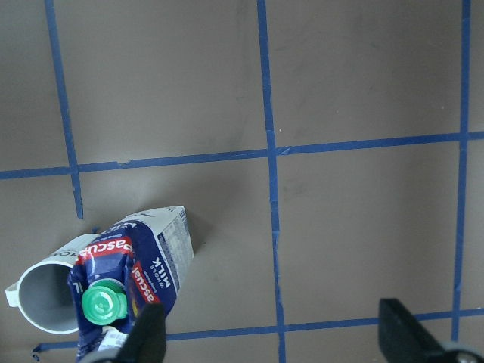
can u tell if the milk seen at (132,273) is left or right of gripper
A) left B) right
A

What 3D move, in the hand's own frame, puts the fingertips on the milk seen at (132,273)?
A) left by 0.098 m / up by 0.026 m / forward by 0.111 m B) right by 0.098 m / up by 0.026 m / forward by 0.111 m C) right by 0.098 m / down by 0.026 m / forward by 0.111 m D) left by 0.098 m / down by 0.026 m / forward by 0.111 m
D

